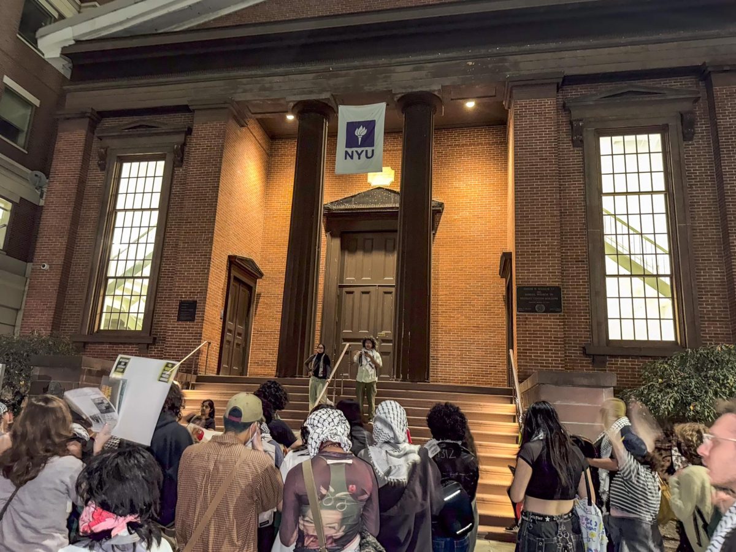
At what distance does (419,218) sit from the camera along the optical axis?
513 inches

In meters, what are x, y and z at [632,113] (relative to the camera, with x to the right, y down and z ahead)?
(5.97, -3.67, 12.39)

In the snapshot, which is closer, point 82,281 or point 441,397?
point 441,397

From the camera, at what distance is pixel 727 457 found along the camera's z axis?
2.00m

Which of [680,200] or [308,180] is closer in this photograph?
[680,200]

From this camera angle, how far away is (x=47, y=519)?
9.55 feet

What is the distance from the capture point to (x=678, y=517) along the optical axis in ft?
11.8

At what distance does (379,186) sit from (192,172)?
537cm

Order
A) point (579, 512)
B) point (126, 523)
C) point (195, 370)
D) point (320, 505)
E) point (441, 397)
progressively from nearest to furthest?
1. point (126, 523)
2. point (320, 505)
3. point (579, 512)
4. point (441, 397)
5. point (195, 370)

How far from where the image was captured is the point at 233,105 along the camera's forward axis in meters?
14.4

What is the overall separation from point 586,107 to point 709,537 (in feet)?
36.2

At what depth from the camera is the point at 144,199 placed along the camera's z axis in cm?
1480

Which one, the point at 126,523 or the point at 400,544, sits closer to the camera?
the point at 126,523

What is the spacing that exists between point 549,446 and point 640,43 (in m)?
12.0

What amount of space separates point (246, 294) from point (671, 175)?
36.7 feet

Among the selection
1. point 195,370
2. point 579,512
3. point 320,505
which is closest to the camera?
point 320,505

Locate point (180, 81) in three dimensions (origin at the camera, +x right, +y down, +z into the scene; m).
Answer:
(-5.06, -5.23, 14.80)

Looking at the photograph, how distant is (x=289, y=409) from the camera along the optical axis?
10766 mm

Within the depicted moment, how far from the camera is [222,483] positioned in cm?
299

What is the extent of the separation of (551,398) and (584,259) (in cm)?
436

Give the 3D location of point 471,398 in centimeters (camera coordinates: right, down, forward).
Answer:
(206, 244, 1098)

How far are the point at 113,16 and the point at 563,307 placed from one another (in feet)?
45.7

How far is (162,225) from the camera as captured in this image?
46.8 ft
